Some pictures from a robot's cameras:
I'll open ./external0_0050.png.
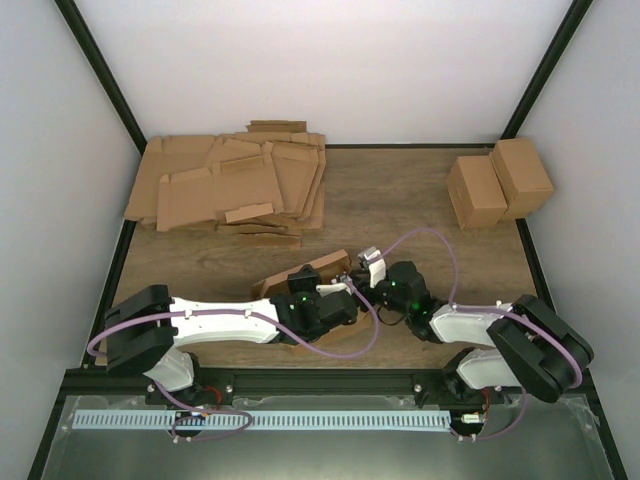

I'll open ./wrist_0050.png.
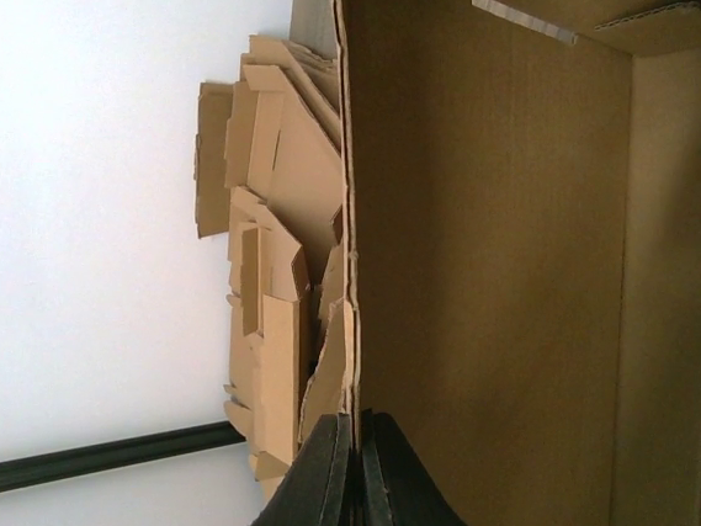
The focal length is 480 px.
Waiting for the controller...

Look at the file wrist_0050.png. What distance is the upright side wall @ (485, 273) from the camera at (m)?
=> 0.127 metres
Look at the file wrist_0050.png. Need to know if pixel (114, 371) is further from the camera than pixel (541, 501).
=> Yes
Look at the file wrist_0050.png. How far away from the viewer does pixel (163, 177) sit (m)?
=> 0.584 metres
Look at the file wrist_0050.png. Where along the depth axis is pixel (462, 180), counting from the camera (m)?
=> 0.120 metres
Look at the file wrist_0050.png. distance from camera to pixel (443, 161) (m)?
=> 0.116 metres
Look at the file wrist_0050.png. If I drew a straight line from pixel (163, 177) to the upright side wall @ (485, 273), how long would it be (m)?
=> 0.537 metres
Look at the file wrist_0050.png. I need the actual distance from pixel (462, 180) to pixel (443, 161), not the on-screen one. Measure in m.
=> 0.008 metres
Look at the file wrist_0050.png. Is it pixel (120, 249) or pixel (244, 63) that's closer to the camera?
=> Pixel (244, 63)
